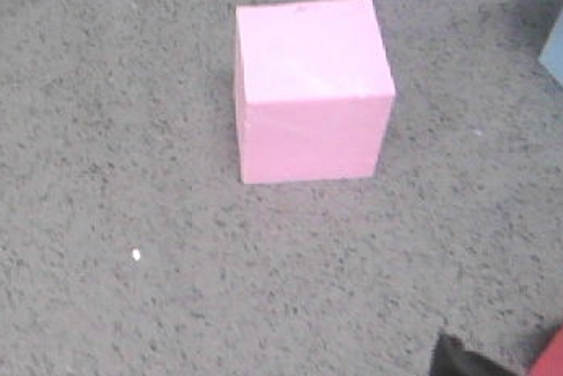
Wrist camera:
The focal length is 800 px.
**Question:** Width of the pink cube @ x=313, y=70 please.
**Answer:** 6.5 centimeters

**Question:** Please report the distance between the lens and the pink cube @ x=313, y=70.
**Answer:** 34.1 centimeters

